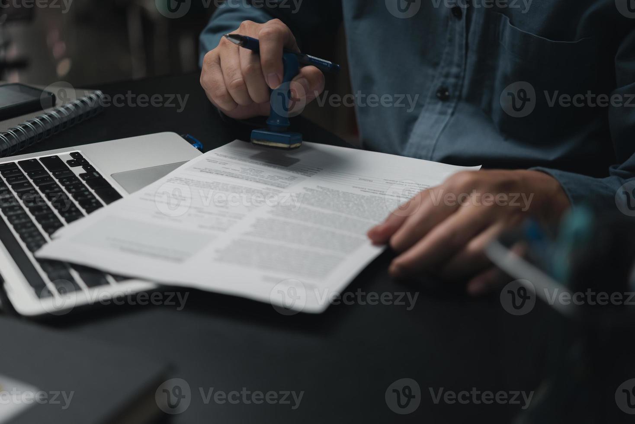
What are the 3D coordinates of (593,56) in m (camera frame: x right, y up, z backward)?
(0.40, 0.23, -0.74)

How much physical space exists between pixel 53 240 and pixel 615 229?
428mm

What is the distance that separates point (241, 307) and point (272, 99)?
366 mm

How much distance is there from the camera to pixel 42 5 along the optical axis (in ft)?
11.1

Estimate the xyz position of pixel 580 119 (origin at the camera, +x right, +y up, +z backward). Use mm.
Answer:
(413, 145, -792)

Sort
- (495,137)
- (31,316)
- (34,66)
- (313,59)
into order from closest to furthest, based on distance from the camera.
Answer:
(31,316) → (313,59) → (495,137) → (34,66)

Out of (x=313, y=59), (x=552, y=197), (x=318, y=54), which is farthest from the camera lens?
(x=318, y=54)

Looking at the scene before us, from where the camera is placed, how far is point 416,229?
18.2 inches

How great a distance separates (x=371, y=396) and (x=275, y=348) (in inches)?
3.1

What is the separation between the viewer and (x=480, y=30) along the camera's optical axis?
2.65 feet

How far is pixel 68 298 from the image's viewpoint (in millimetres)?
391

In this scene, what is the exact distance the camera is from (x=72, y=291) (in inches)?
15.7

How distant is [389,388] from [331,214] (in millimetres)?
209

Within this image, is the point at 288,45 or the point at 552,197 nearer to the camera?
the point at 552,197

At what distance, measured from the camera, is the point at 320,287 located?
1.35 feet

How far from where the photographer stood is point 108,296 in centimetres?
40

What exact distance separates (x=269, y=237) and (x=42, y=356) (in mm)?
209

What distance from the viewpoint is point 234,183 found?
0.58m

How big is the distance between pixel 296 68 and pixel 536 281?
0.52 metres

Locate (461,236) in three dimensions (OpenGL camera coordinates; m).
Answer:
(0.12, -0.02, -0.44)

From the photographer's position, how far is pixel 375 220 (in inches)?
20.1

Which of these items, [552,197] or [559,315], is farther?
[552,197]
